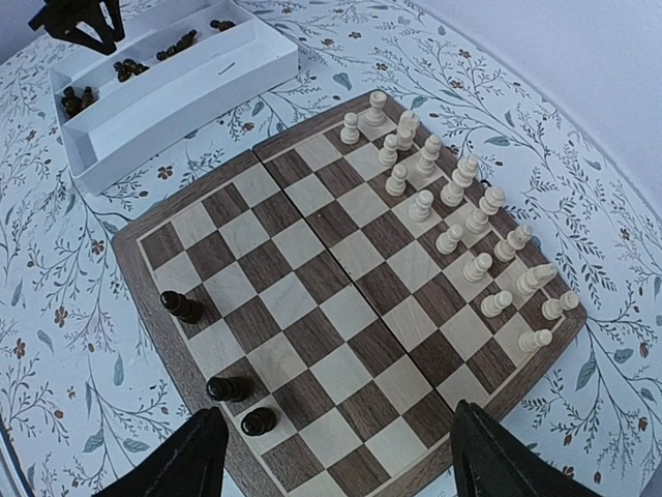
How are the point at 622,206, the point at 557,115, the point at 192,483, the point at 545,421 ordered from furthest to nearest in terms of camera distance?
the point at 557,115
the point at 622,206
the point at 545,421
the point at 192,483

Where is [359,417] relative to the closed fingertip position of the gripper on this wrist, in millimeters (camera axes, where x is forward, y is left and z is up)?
(113, -16, -57)

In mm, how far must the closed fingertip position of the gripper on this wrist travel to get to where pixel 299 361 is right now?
131

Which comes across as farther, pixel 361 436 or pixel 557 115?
pixel 557 115

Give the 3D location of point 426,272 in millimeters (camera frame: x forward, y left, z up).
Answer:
(247, -67, -19)

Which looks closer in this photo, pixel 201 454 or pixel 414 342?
pixel 201 454

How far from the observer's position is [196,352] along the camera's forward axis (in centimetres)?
22.1

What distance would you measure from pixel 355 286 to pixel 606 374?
0.811ft

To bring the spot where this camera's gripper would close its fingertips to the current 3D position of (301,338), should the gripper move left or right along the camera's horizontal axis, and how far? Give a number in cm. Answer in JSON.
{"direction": "left", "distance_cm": 2.2}

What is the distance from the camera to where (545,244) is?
28.7cm

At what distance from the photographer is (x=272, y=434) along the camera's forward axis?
201 millimetres

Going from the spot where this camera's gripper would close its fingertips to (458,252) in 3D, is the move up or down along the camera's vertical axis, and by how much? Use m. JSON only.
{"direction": "up", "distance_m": 0.048}

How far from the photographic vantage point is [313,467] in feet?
0.633

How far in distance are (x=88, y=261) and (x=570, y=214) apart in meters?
0.466

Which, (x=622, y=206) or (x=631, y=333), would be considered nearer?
(x=631, y=333)

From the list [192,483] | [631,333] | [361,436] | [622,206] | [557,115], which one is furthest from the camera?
[557,115]

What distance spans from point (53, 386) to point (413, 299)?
310mm

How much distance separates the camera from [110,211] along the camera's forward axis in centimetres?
29.0

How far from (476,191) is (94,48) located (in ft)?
1.402

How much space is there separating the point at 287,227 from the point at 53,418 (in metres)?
0.266

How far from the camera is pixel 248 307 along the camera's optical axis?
234mm

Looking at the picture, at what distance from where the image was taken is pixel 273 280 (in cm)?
24.2

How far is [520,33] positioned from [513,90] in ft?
0.313

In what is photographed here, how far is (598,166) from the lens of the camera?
1.083 feet

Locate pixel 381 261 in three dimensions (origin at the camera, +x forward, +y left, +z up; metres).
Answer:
(0.249, -0.034, -0.011)

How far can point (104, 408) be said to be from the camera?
0.220 metres

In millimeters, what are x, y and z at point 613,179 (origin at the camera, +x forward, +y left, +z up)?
(324, -336, 79)
